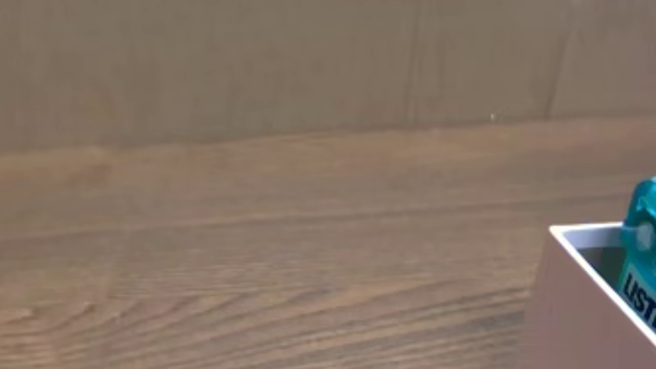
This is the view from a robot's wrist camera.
the box wall at x=603, y=332 distance from viewpoint (inches): 9.7
the spot at pixel x=260, y=132 observed depth (inches): 24.3
distant one of the brown cardboard wall at x=169, y=6, the spot at pixel x=328, y=275: brown cardboard wall at x=169, y=6
farther from camera (the spot at pixel x=607, y=187 vs the spot at pixel x=405, y=326): spot at pixel x=607, y=187
closer one (the spot at pixel x=313, y=120, the spot at pixel x=124, y=236): spot at pixel x=124, y=236
dist the box wall at x=603, y=332 to the spot at pixel x=438, y=65 (inches): 16.3
